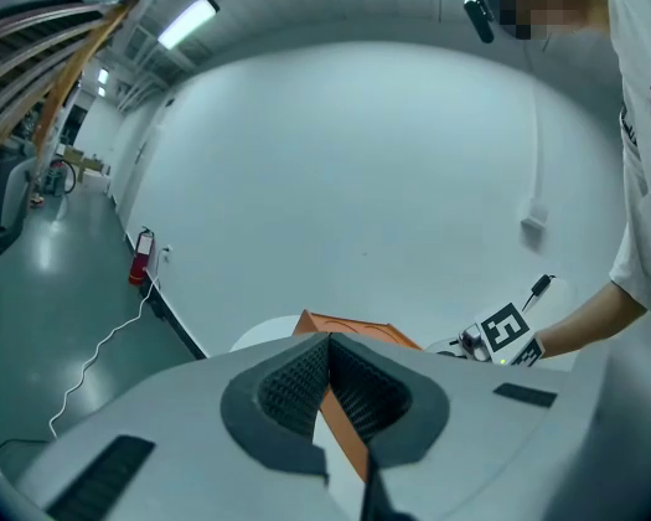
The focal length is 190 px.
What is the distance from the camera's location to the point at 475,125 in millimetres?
518

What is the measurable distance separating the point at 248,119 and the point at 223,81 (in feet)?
2.873

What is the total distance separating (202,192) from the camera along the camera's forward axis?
0.997 meters

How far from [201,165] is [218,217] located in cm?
49.6

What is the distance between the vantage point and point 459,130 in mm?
543

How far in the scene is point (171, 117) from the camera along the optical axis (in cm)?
140.0

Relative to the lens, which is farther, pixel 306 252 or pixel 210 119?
pixel 210 119

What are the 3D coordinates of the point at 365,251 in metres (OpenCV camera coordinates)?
(0.142, -0.032, 0.659)

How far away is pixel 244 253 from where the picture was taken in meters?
0.841

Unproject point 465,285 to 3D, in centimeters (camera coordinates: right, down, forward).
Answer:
(46.4, 9.4, 54.0)

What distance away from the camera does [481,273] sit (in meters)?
0.523

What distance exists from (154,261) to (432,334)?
1.794 metres

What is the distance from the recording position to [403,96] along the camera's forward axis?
0.619 metres

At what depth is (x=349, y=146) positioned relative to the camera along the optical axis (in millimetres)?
696

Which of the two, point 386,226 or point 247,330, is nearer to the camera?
point 386,226

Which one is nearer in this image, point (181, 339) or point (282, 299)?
point (282, 299)

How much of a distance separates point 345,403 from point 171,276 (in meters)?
1.415

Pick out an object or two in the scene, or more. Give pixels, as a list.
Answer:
- box (355, 329)
